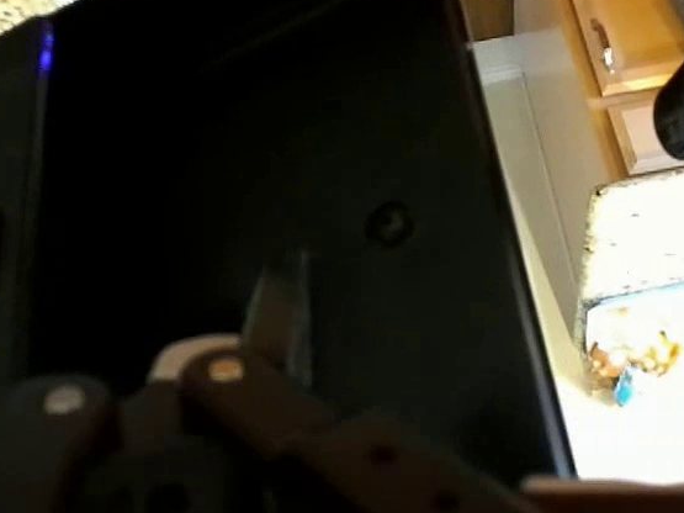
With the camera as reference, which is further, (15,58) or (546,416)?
(15,58)

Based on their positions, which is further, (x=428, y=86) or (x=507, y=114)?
(x=507, y=114)

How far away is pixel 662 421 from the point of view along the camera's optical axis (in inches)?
78.29

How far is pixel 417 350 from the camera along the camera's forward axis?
193 mm

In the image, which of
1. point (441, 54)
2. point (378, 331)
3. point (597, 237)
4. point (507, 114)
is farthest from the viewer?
point (507, 114)

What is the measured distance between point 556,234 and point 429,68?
186.4 centimetres

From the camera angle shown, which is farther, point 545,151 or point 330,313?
point 545,151

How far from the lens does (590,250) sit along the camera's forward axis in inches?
64.70

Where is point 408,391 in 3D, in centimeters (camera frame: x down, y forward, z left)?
(2.8, 19.1, -1.4)

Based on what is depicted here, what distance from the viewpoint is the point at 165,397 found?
119 mm

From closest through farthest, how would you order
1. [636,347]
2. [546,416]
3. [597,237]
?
[546,416], [597,237], [636,347]

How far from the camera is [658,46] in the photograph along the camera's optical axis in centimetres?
163.0

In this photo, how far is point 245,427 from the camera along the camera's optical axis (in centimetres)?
10.6

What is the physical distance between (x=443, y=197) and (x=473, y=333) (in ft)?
0.112

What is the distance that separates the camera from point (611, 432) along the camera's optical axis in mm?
2005

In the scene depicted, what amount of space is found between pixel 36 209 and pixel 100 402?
11.3cm

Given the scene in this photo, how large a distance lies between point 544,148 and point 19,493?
2171mm

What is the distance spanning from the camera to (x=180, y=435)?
0.374 feet

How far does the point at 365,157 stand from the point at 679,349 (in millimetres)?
1896

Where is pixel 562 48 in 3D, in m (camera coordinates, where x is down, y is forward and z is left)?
(-0.414, 1.762, -0.440)

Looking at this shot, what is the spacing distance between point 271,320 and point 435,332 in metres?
0.068

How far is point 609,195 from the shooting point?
1501 millimetres

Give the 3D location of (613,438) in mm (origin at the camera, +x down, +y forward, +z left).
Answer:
(403, 2001, -603)
